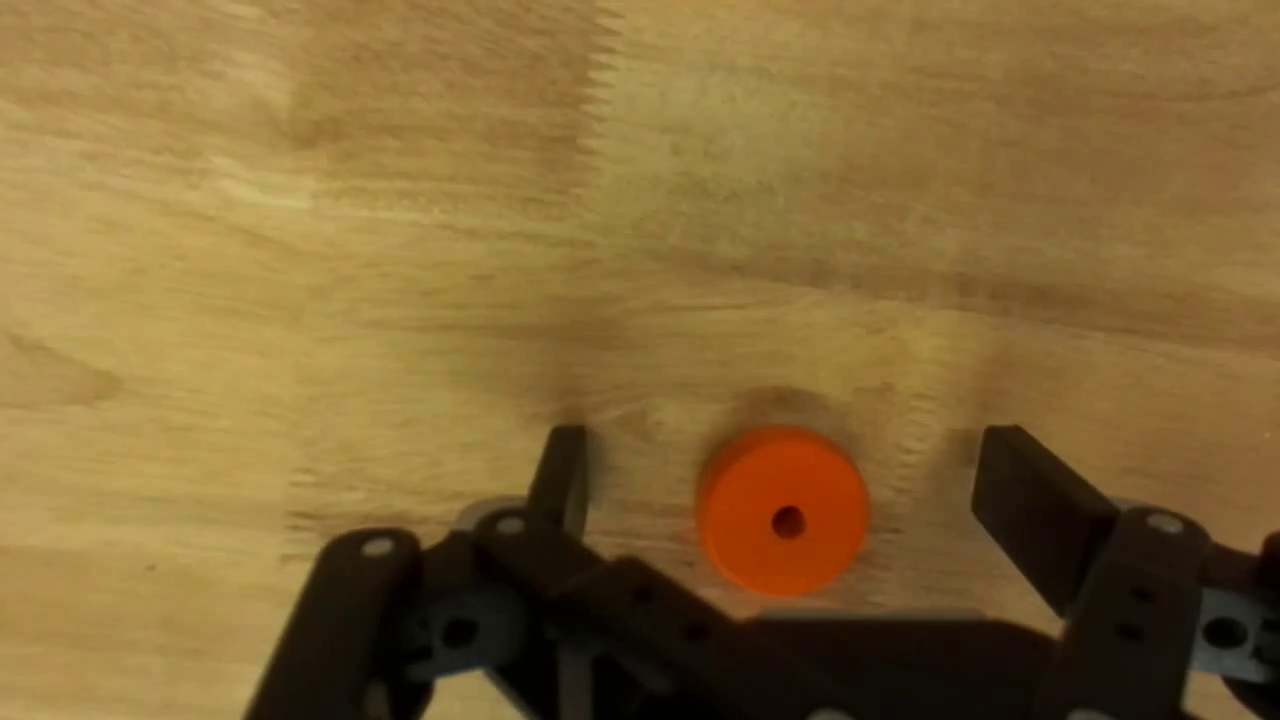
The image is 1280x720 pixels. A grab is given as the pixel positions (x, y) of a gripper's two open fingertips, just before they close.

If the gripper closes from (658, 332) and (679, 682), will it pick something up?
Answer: No

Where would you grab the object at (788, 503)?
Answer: [[665, 578], [886, 427]]

